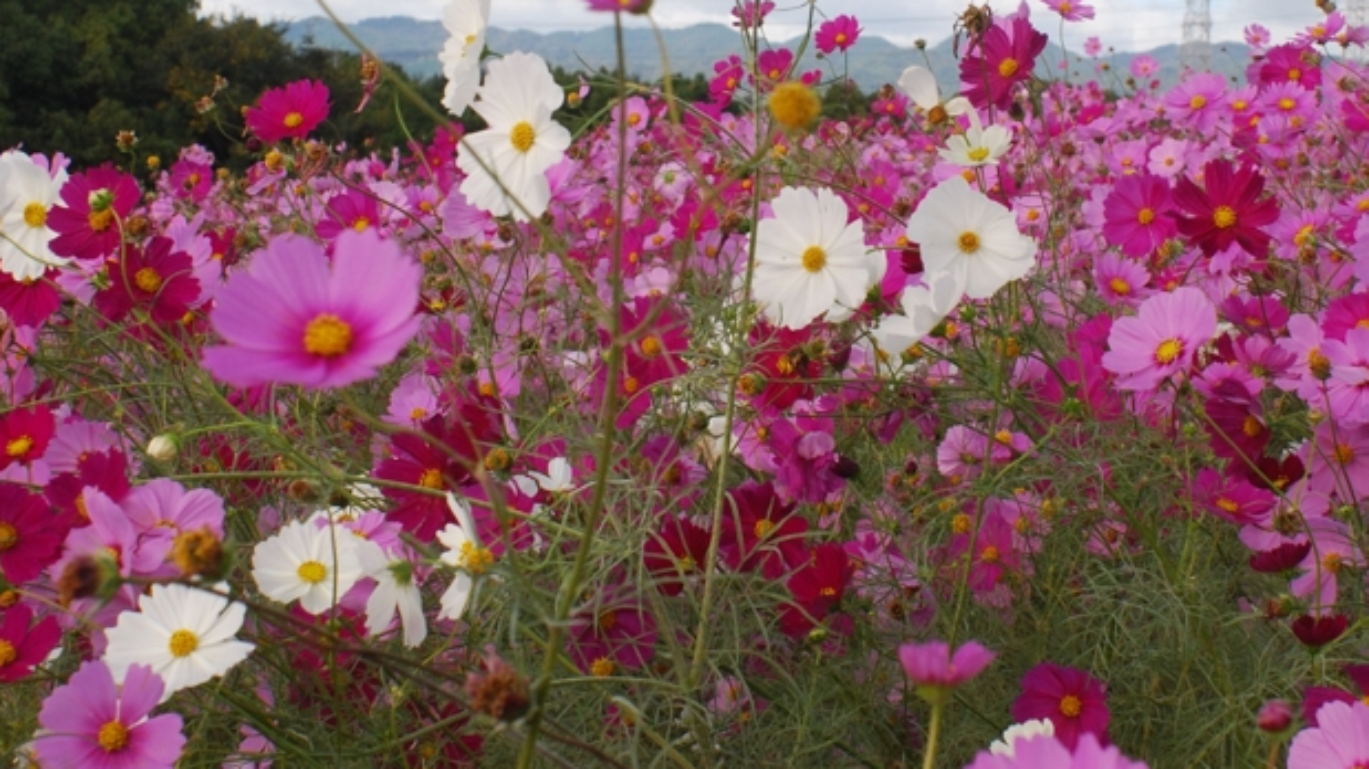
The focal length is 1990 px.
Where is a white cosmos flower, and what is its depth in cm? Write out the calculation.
Pixel: (516, 138)
Opposite edges: (500, 215), (527, 54)
Apparent size = sqrt((527 - 500)^2 + (215 - 54)^2) = 163 px
Real size: about 7.6 cm
Distance = focal length * real size / apparent size = 1990 * 7.6 / 163 = 92.8 cm
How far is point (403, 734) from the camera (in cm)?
91.0
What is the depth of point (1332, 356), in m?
1.09
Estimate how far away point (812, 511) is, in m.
1.12
